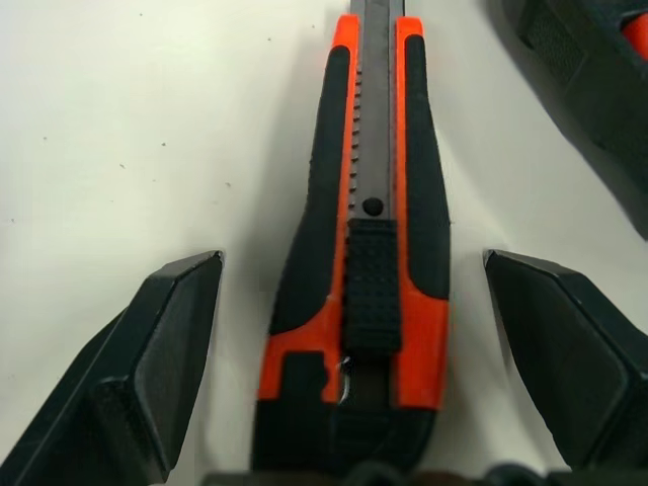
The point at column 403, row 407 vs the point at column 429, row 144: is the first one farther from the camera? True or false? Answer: False
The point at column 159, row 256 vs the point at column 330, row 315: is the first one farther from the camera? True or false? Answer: True
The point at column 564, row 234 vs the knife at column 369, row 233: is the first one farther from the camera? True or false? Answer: True
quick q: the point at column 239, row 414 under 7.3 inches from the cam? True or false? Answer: True
